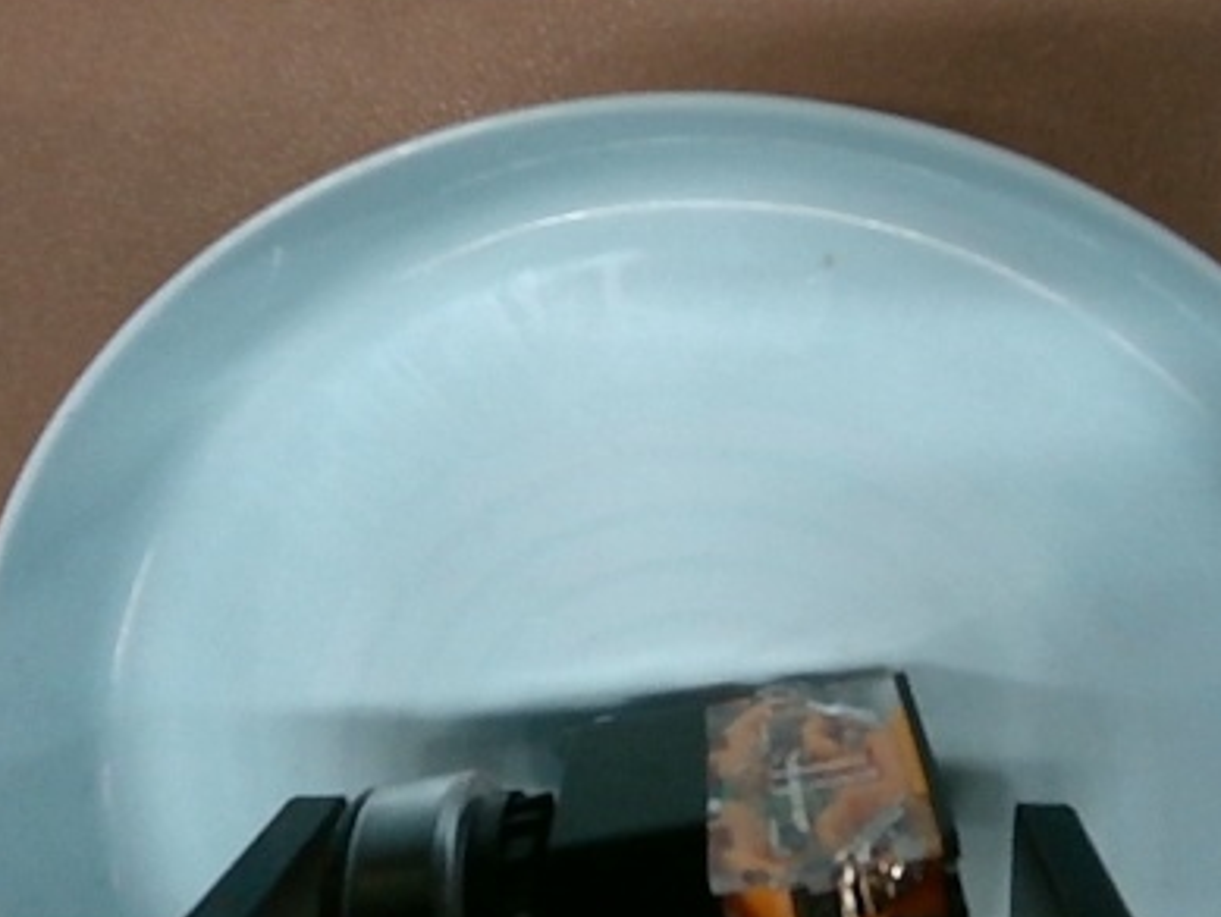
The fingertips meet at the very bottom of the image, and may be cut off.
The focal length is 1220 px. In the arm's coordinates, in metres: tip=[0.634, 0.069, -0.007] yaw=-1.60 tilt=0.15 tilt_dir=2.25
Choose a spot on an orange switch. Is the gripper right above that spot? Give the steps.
Orange switch: at (748, 893)
Where the gripper would land: (680, 878)
Offset right in the image ≈ 0.014 m
Offset up in the image ≈ 0.022 m
Image right, in the arm's axes = (cos(yaw), sin(yaw)) = (cos(-1.60), sin(-1.60)) = (-0.029, -1.000)
Image up, in the arm's axes = (-sin(yaw), cos(yaw)) = (1.000, -0.029)
Move = offset right × image right + offset up × image up = 0.014 × (-0.029, -1.000) + 0.022 × (1.000, -0.029) = (0.022, -0.015) m
Target = tip + move = (0.634, 0.069) + (0.022, -0.015) = (0.656, 0.054) m
Distance to move = √(0.022² + (-0.015)²) = 0.027 m
Lined up (within 0.02 m)? 0.027 ≥ 0.02, so no
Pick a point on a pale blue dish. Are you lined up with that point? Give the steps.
Pale blue dish: at (685, 375)
Where the gripper would land: (680, 878)
Offset right in the image ≈ 0.004 m
Offset up in the image ≈ 0.070 m
Image right, in the arm's axes = (cos(yaw), sin(yaw)) = (cos(-1.60), sin(-1.60)) = (-0.029, -1.000)
Image up, in the arm's axes = (-sin(yaw), cos(yaw)) = (1.000, -0.029)
Move = offset right × image right + offset up × image up = 0.004 × (-0.029, -1.000) + 0.070 × (1.000, -0.029) = (0.070, -0.006) m
Target = tip + move = (0.634, 0.069) + (0.070, -0.006) = (0.704, 0.063) m
Distance to move = √(0.070² + (-0.006)²) = 0.070 m
Lined up (within 0.02 m)? 0.070 ≥ 0.02, so no
